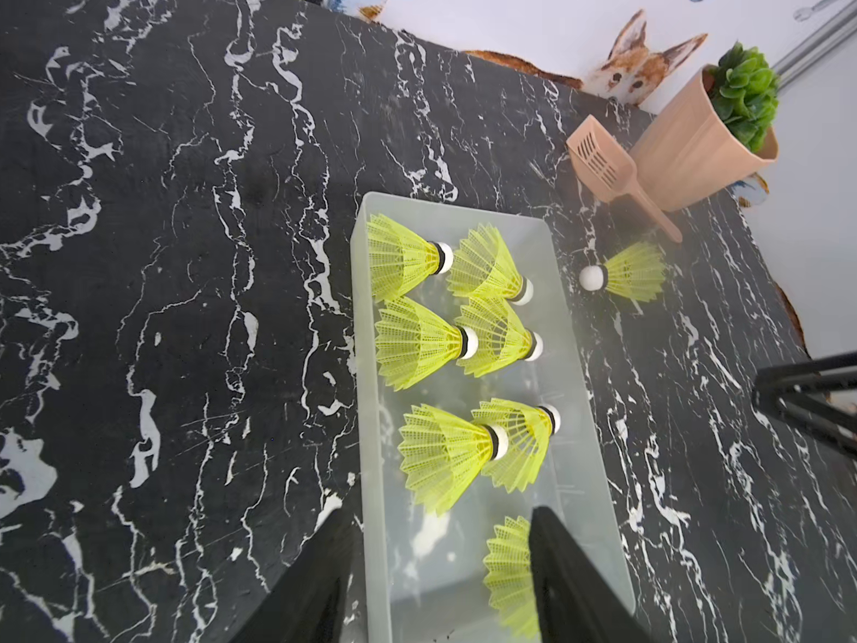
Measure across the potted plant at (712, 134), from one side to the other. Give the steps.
Actual span ≈ 12.3 cm
Edge pixels: (680, 91), (744, 177)
Apparent span = √((744 − 680)² + (177 − 91)²) = 107 px
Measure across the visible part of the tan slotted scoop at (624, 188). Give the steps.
Actual span ≈ 18.5 cm
Edge pixels: (573, 132), (671, 240)
Apparent span = √((671 − 573)² + (240 − 132)²) = 146 px
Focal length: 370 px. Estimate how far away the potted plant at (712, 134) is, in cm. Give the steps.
Depth = focal length × actual span ÷ apparent span = 370 × 12.3 ÷ 107 = 42.5 cm
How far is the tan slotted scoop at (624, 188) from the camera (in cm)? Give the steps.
Depth = focal length × actual span ÷ apparent span = 370 × 18.5 ÷ 146 = 46.9 cm
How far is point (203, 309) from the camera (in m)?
0.252
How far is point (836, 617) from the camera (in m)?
0.400
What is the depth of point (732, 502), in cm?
39.3
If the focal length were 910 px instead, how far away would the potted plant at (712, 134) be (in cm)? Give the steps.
Depth = focal length × actual span ÷ apparent span = 910 × 12.3 ÷ 107 = 104.6 cm
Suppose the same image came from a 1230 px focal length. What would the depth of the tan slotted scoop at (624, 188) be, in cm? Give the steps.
Depth = focal length × actual span ÷ apparent span = 1230 × 18.5 ÷ 146 = 155.9 cm
